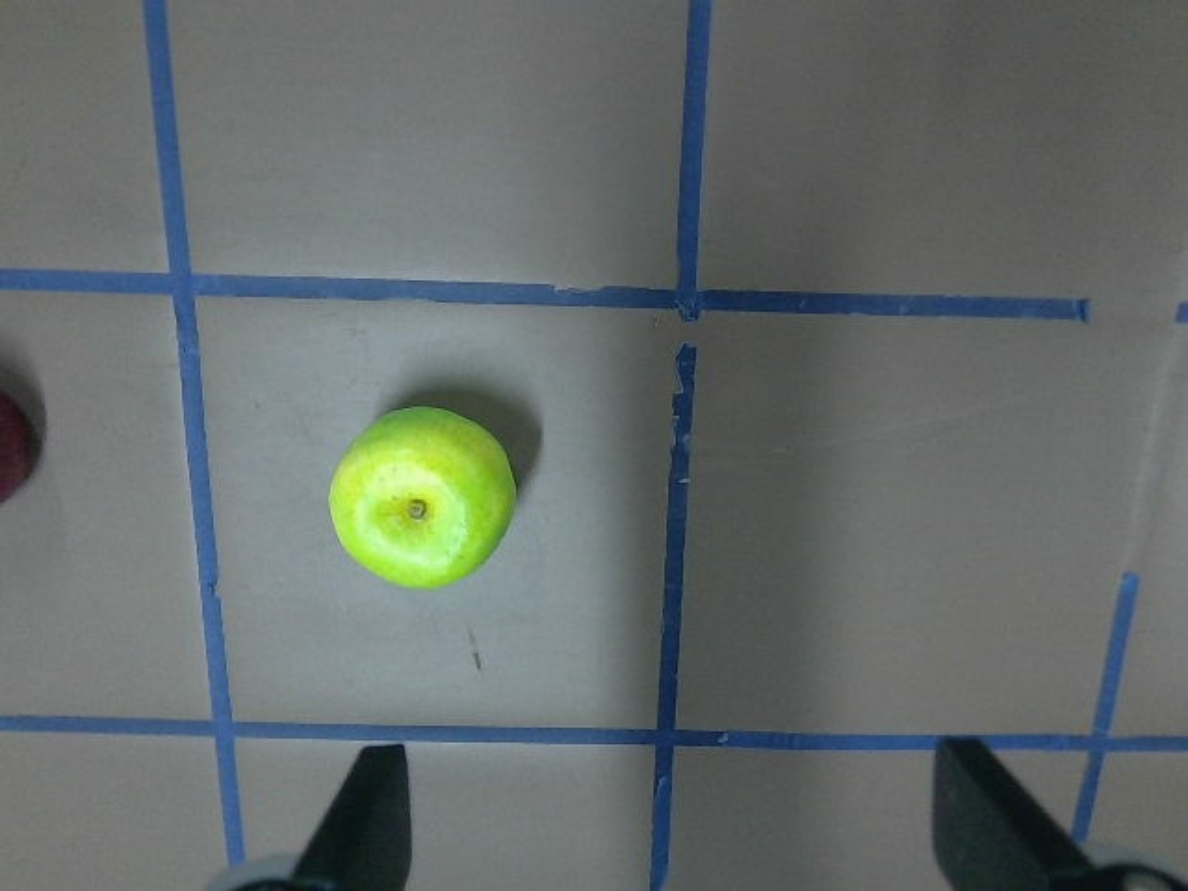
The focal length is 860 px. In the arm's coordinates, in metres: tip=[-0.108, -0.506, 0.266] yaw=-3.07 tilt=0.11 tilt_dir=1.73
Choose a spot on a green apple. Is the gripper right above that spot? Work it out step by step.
Green apple: at (422, 490)
Where the gripper would land: (621, 442)
Gap right in the picture ≈ -0.087 m
Gap up in the picture ≈ -0.005 m
Picture right, in the arm's axes = (cos(yaw), sin(yaw)) = (cos(-3.07), sin(-3.07)) = (-0.997, -0.072)
Picture up, in the arm's axes = (-sin(yaw), cos(yaw)) = (0.072, -0.997)
Move = gap right × picture right + gap up × picture up = -0.087 × (-0.997, -0.072) + (-0.005) × (0.072, -0.997) = (0.086, 0.011) m
Goal = tip + move = (-0.108, -0.506) + (0.086, 0.011) = (-0.022, -0.495) m
Distance to move = √(0.086² + 0.011²) = 0.087 m
Lined up (within 0.02 m)? 0.087 ≥ 0.02, so no
